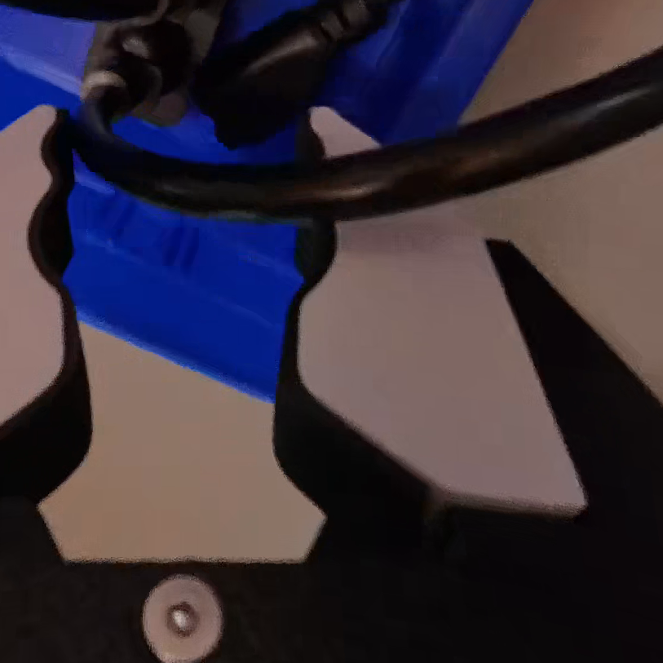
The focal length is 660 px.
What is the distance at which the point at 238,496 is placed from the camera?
35.0cm

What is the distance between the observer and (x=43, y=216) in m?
0.091

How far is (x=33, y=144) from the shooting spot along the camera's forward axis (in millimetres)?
100

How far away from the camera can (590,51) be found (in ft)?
0.739

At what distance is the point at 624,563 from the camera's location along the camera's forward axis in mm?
70

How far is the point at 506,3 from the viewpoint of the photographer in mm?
170

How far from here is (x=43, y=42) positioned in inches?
8.32
